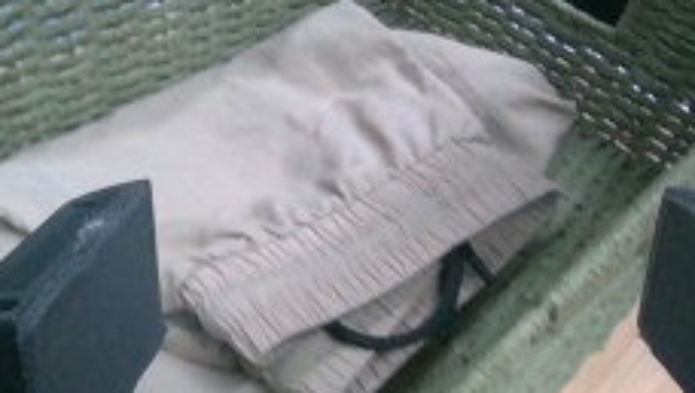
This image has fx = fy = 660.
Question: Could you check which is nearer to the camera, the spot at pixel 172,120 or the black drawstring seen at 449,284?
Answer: The black drawstring seen at 449,284, it seems.

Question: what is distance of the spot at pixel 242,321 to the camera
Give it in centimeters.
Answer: Approximately 23.8cm.

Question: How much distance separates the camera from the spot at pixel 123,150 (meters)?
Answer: The depth is 0.331m.

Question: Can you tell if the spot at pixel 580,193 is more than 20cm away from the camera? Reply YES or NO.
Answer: YES

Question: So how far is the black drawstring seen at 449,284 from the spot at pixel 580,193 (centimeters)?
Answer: Approximately 13.1cm.

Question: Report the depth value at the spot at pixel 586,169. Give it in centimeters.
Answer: I'd estimate 38.6cm.

